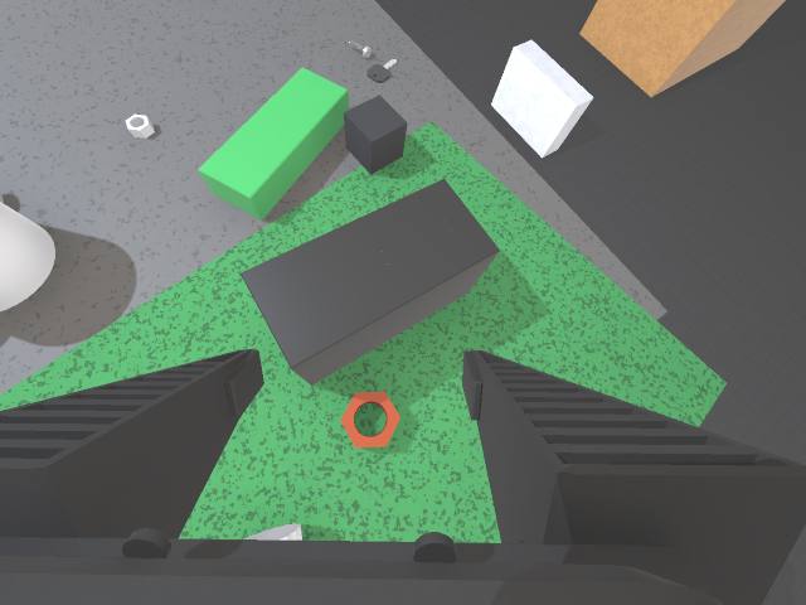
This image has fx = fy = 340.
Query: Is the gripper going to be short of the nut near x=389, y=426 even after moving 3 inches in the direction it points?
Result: yes
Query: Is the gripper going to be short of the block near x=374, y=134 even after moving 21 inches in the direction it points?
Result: no
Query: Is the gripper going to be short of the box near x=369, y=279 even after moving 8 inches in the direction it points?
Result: no
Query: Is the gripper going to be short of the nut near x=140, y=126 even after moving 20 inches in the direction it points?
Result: no
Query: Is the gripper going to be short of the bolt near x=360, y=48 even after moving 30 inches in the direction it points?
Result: no
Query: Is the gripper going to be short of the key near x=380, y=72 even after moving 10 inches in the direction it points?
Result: yes
